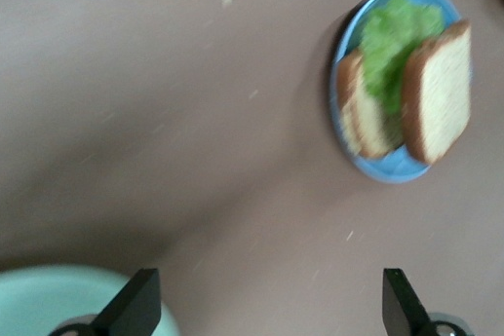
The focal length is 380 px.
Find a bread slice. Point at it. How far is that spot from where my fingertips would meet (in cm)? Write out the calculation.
Where the fingertips would meet: pixel (272, 276), depth ~ 16.4 cm
Bread slice: pixel (437, 71), depth ~ 32.4 cm
Forward = object depth - fingertip depth = 32.4 - 16.4 = 16.0 cm
Right of the fingertips ~ 13.1 cm
Down from the fingertips ~ -11.6 cm
Total distance = sqrt(forward**2 + right**2 + down**2) = sqrt(16.0**2 + 13.1**2 + (-11.6)**2) = 23.7 cm
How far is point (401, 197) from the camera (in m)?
0.44
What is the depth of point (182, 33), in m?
0.28
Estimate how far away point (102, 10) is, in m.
0.25
